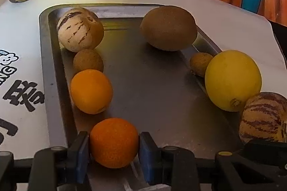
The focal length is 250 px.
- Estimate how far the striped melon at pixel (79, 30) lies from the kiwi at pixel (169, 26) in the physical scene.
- 0.099 m.
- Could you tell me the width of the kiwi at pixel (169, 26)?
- 0.066 m.
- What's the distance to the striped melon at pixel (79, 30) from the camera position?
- 0.237 m.
